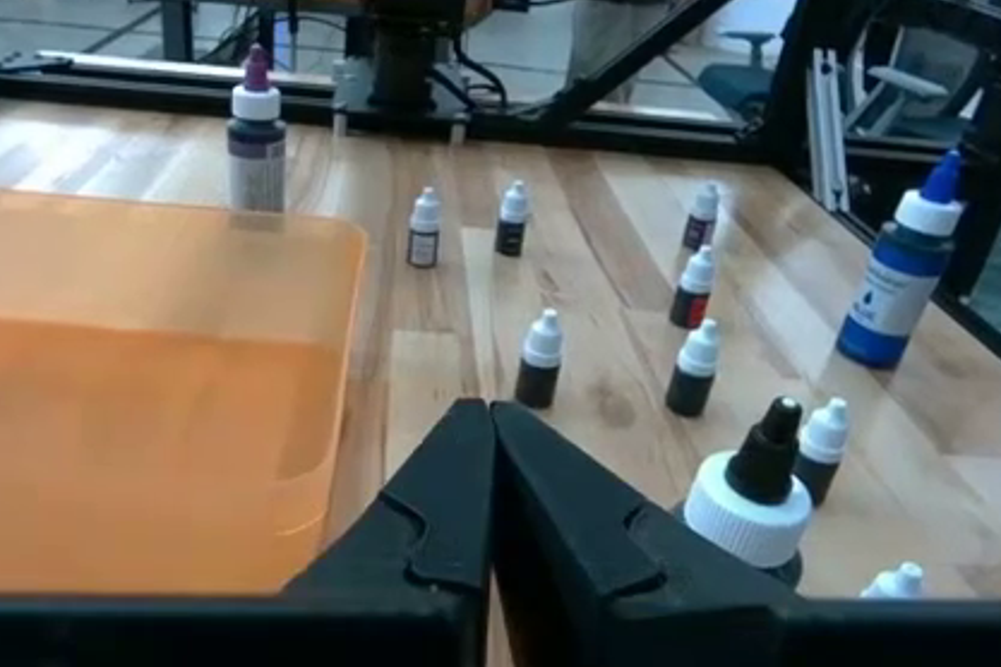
[request] A laser rangefinder at the camera fires one pulse that strikes both the white cap located at [754, 529] and the bottle located at [910, 255]. Does the reflection off the white cap located at [754, 529] come back later?
[reply] no
[request] Towing the bottle located at [910, 255] and the white cap located at [754, 529] away from the lens together, is the bottle located at [910, 255] the trailing one?
[reply] no
[request] If this image were projected onto a thin screen and watched from behind the screen, would the white cap located at [754, 529] appear to the right or left of the bottle located at [910, 255]?
[reply] right
[request] A point one quarter of the way from the white cap located at [754, 529] toward the bottle located at [910, 255] lies on which side of the white cap located at [754, 529], left or right?
[reply] right
